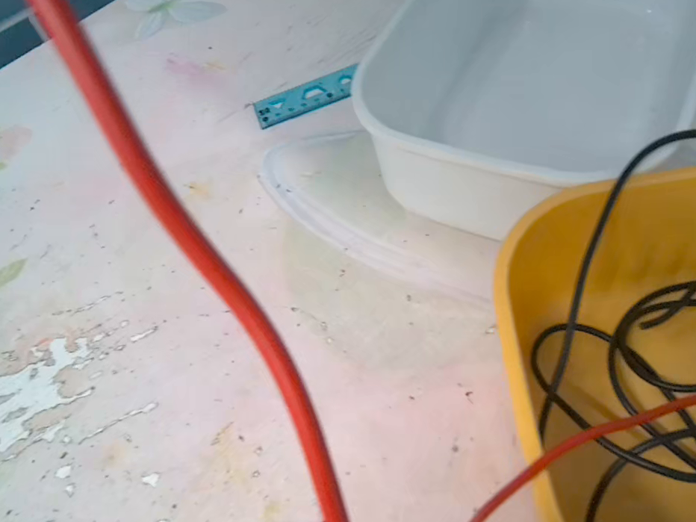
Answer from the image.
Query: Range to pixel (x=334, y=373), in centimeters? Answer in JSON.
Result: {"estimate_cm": 25.4}
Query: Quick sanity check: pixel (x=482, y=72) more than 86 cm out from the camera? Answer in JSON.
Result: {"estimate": false}
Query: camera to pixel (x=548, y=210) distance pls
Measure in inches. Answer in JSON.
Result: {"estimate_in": 8.1}
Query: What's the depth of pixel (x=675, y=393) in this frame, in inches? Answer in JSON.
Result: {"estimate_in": 8.4}
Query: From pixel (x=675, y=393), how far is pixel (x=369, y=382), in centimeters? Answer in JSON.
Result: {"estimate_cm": 13.9}
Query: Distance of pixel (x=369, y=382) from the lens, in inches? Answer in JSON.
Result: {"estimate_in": 9.8}
